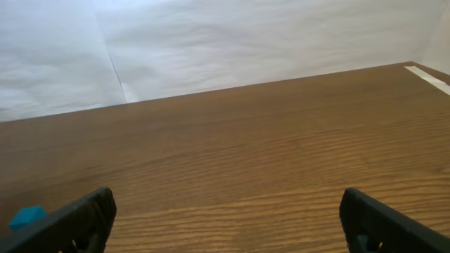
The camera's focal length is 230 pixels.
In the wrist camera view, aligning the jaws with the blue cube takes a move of 262 mm to the left and 171 mm down.
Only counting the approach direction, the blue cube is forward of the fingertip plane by 135 mm.
